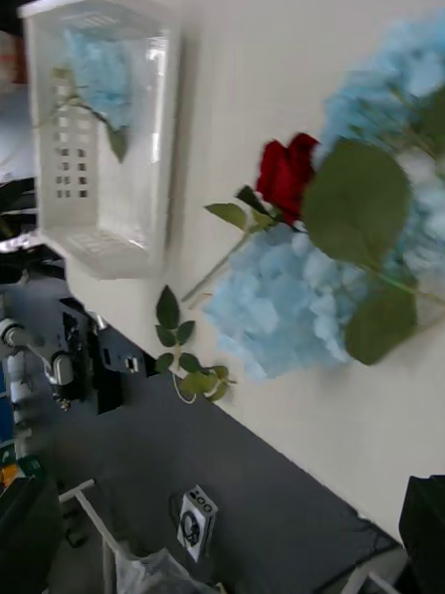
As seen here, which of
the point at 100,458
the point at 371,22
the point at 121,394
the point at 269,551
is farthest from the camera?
the point at 100,458

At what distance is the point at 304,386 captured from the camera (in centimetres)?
48.6

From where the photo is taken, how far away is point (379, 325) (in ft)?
1.117

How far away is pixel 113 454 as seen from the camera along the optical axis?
283.2 cm

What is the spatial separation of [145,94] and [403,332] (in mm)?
504

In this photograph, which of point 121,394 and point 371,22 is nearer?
point 371,22

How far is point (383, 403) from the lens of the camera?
41.1 centimetres

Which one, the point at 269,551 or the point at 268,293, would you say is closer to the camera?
the point at 268,293

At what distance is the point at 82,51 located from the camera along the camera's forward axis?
570mm

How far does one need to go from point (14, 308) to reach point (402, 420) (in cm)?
419.3

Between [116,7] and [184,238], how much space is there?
0.990 feet

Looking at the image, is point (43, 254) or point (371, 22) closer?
point (371, 22)

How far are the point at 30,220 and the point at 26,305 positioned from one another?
272.8 centimetres

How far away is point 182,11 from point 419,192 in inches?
16.41

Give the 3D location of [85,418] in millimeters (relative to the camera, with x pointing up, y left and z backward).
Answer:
(-972, 1098, -3123)

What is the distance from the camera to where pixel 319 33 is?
0.384 meters

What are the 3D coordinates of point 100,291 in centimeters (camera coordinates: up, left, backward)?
(1.3, 26.8, -85.8)

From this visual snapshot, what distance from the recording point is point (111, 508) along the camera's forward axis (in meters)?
3.094

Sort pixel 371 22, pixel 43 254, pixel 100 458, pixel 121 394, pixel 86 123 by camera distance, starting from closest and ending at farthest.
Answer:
pixel 371 22
pixel 86 123
pixel 43 254
pixel 121 394
pixel 100 458

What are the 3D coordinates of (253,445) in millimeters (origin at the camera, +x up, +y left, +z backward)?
(-646, -134, -1703)

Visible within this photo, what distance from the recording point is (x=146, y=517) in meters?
2.641

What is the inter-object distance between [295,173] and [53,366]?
242.4 cm

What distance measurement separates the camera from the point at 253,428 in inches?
22.47
